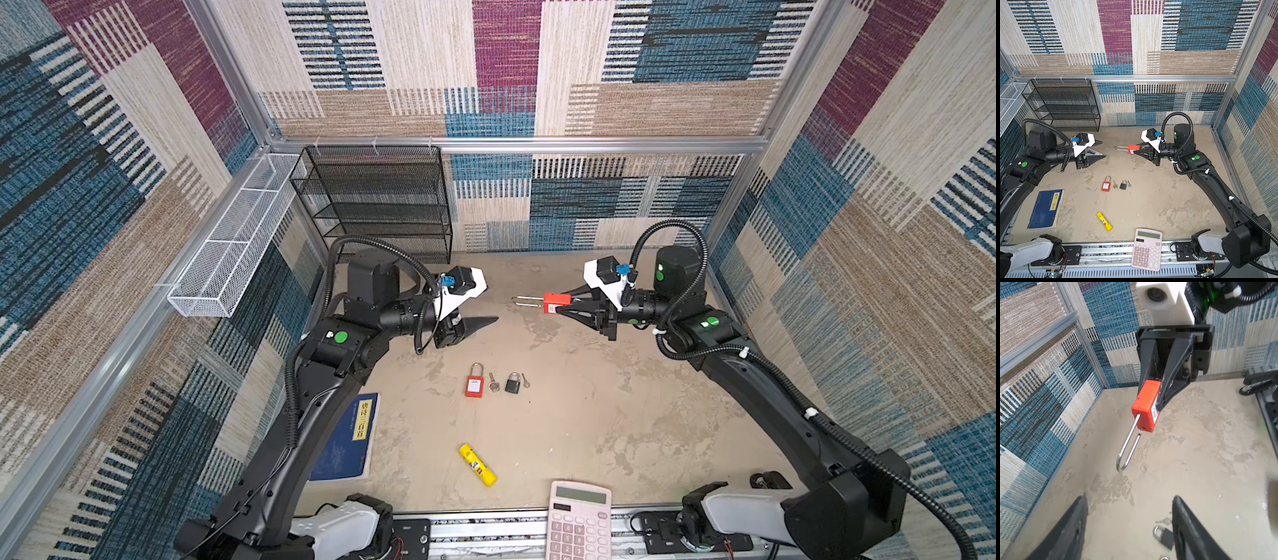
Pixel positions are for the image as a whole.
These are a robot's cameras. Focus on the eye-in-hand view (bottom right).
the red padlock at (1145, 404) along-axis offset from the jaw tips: 0.093 metres
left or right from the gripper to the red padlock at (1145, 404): right
